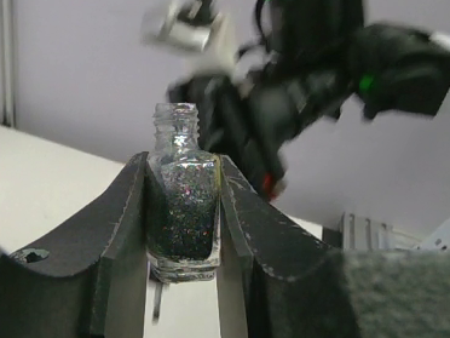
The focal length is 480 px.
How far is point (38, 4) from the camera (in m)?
0.91
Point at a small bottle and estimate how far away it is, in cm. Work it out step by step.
Location: (183, 190)
Edges: (183, 104), (183, 281)
Apparent size = 281 - 104 = 177 px
True size ≈ 4.6 cm
Distance = focal length * true size / apparent size = 480 * 4.6 / 177 = 12.5 cm
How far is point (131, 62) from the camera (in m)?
0.90
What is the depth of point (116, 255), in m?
0.08
